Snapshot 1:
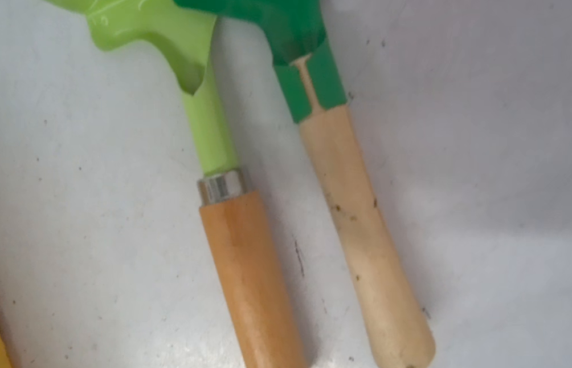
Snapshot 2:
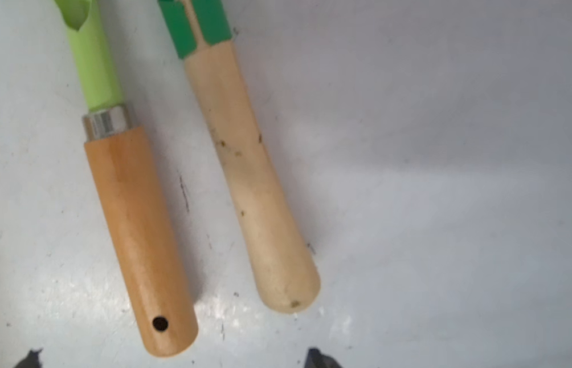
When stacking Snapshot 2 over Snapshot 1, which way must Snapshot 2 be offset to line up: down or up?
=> down
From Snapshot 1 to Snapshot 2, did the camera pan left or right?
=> right
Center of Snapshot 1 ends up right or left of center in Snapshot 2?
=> left
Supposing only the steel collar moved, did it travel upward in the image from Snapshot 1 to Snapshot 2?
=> yes
